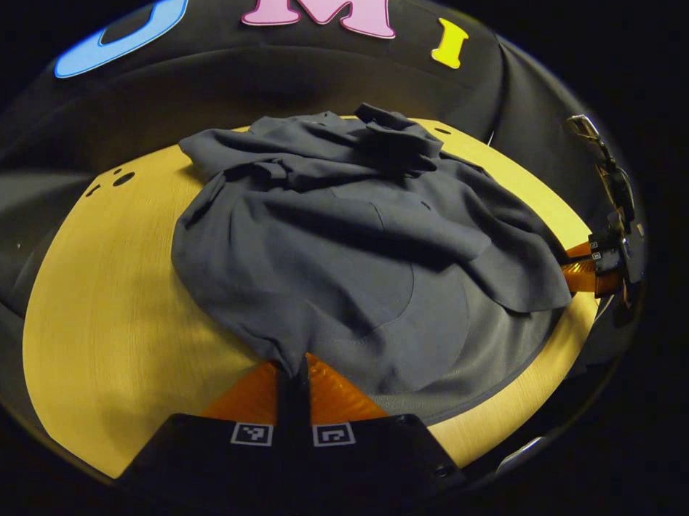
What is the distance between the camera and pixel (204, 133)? 25.1 centimeters, roughly.
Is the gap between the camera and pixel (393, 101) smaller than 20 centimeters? No
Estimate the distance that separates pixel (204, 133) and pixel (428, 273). Straight line: 35.9 centimeters.
